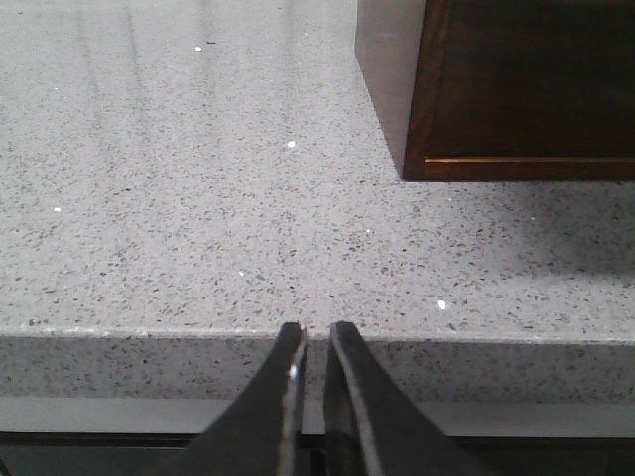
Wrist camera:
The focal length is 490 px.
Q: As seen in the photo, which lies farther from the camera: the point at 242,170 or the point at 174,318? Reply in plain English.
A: For the point at 242,170 versus the point at 174,318, the deeper object is the point at 242,170.
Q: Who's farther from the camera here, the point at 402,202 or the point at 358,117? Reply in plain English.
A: When the point at 402,202 and the point at 358,117 are compared by camera distance, the farther is the point at 358,117.
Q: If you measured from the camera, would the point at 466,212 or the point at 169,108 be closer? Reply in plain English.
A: Of the point at 466,212 and the point at 169,108, the shallower in depth is the point at 466,212.
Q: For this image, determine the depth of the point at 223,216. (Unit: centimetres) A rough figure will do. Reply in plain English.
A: The scene depth at the point at 223,216 is 25 centimetres.
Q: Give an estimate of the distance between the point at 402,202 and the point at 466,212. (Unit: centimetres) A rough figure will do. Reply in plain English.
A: The distance separating the point at 402,202 and the point at 466,212 is roughly 3 centimetres.
